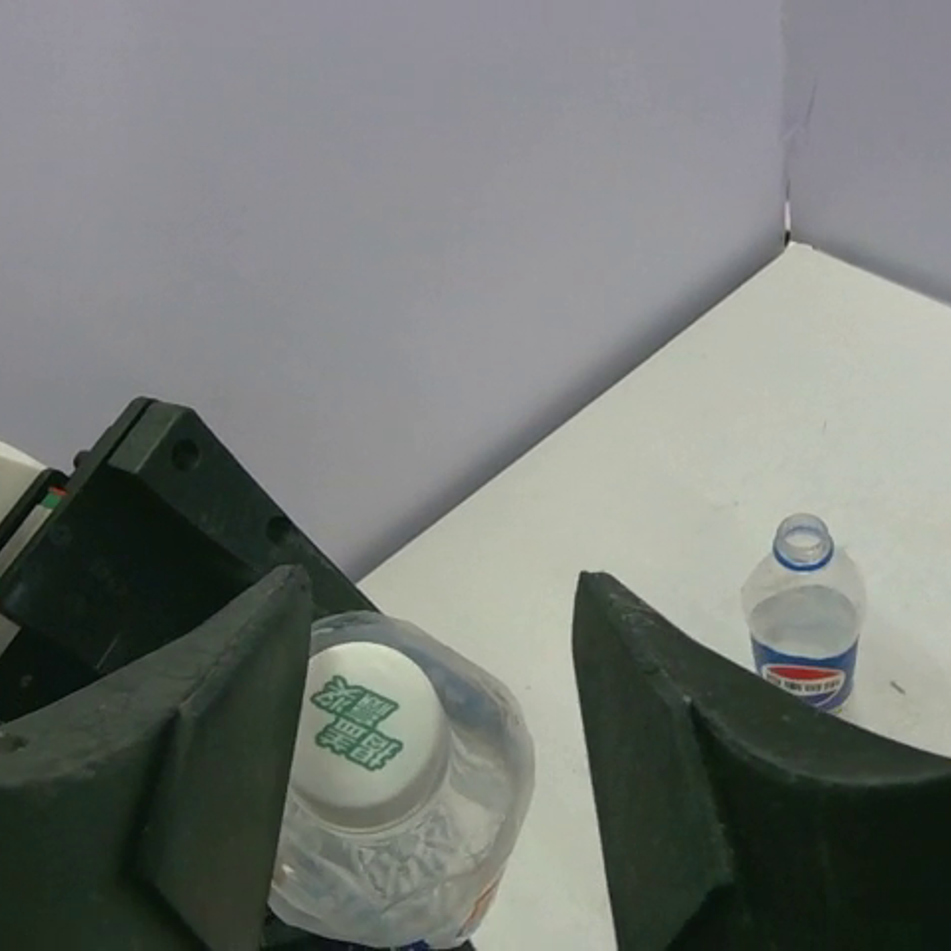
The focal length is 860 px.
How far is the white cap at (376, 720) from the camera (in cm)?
14.7
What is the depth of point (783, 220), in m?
0.930
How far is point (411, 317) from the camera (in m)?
0.704
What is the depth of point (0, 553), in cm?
20.2
